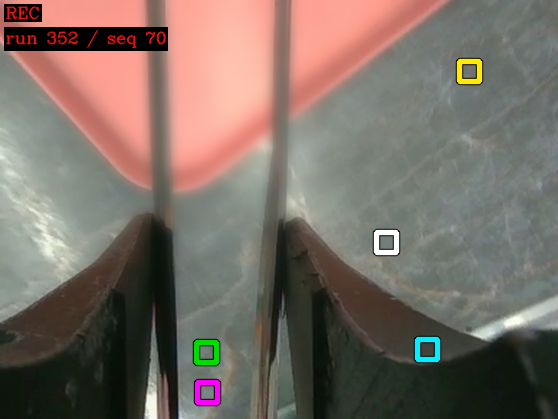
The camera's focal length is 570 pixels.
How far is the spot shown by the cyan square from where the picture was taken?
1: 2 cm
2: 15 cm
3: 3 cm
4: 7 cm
4

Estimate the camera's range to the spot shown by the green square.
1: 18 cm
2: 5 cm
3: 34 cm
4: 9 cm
3

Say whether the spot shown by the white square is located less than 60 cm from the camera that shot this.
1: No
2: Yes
2

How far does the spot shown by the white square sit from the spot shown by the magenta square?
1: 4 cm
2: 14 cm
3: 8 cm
2

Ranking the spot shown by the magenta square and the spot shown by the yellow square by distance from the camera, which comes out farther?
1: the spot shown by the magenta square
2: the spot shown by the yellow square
1

